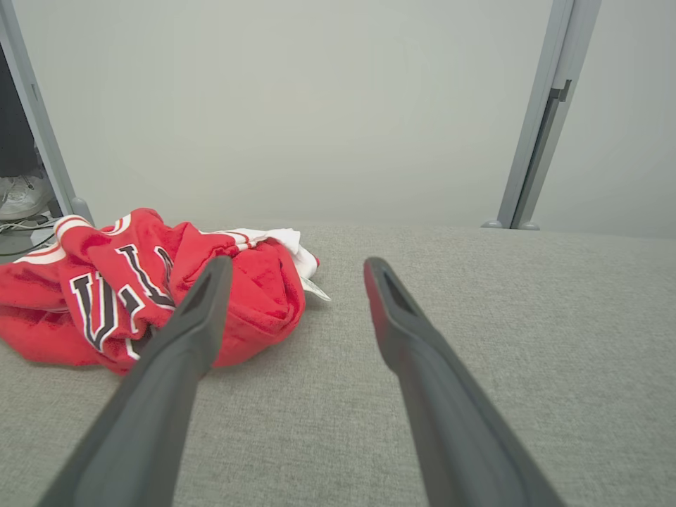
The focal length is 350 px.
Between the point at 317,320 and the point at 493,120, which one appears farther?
the point at 493,120

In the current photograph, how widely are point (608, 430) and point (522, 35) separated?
57.4 centimetres

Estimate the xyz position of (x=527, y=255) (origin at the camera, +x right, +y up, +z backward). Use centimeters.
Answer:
(19.1, -0.2, -36.5)

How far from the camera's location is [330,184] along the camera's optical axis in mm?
702

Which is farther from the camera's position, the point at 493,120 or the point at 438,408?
the point at 493,120

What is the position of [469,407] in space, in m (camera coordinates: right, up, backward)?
(0.022, -0.026, -0.062)

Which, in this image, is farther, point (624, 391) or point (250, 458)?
point (624, 391)

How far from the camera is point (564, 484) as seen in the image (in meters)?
0.18

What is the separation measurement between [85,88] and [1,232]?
32.49 inches

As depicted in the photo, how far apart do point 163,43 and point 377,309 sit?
2.354 feet

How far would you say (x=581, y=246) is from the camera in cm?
38.6

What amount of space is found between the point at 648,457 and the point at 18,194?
1710 millimetres

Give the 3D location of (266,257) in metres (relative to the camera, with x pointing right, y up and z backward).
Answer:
(-0.052, -0.003, -0.251)

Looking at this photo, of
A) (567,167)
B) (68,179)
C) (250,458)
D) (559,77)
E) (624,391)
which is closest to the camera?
(250,458)

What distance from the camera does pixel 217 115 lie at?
65.0 centimetres

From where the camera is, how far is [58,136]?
70.5 cm

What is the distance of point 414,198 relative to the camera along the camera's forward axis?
0.70m

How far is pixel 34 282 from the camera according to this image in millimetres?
234

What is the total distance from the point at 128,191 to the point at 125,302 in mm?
701

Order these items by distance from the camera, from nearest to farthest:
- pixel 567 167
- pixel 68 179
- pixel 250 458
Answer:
pixel 250 458, pixel 567 167, pixel 68 179

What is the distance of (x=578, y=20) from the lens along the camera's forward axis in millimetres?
528

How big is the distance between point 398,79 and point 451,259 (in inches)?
15.17

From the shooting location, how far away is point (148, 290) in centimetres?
20.2
